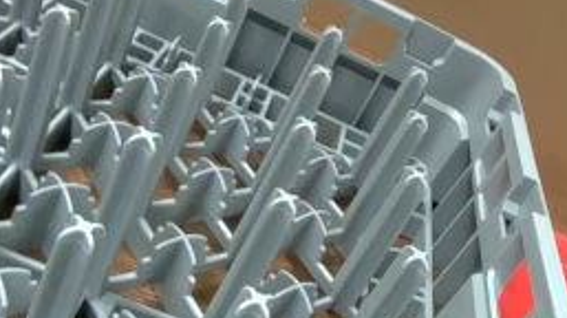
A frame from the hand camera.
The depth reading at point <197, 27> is 17.4 inches.
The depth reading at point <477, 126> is 16.2 inches.
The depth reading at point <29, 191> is 12.4 inches.
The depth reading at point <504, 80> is 16.1 inches.
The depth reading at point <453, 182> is 16.1 inches.
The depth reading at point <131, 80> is 15.2 inches.
